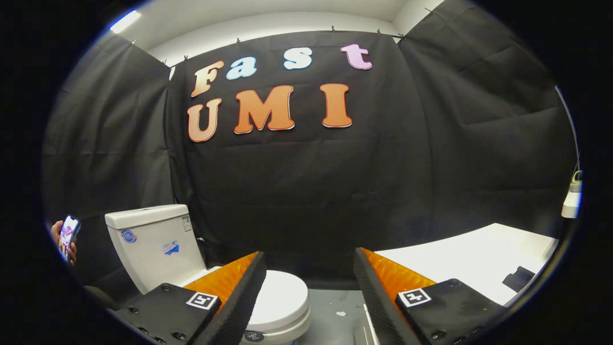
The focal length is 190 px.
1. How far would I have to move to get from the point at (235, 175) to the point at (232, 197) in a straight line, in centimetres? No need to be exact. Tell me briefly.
roughly 18 cm
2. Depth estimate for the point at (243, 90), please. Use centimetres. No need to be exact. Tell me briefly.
It's roughly 120 cm from the lens.
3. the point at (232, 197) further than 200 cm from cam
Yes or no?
no
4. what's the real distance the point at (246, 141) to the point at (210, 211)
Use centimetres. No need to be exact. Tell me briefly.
Approximately 67 cm.
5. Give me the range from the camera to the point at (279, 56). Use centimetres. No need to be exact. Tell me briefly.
116 cm, roughly.
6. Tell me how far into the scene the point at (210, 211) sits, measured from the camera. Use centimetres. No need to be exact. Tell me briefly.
Estimated at 128 cm.
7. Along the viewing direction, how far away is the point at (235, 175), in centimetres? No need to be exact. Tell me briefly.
121 cm from the camera.
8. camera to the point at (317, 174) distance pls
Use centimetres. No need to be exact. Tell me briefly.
Estimated at 112 cm.
